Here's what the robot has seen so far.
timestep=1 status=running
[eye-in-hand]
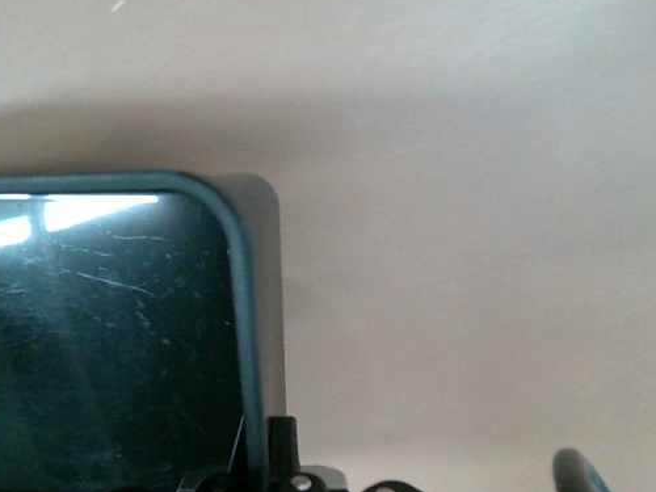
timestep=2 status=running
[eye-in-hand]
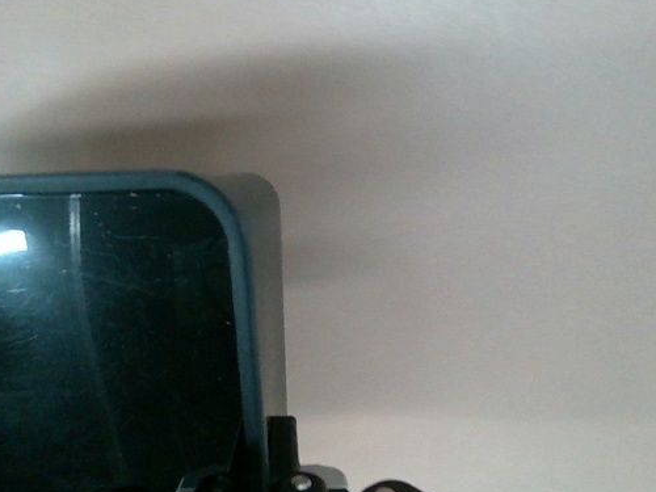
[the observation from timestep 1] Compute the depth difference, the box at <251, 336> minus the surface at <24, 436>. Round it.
approx. -4 inches
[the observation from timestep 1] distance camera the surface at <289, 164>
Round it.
approx. 12 inches
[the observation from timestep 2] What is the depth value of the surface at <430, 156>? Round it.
approx. 13 inches
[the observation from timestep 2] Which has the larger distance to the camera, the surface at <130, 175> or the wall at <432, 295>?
the wall at <432, 295>
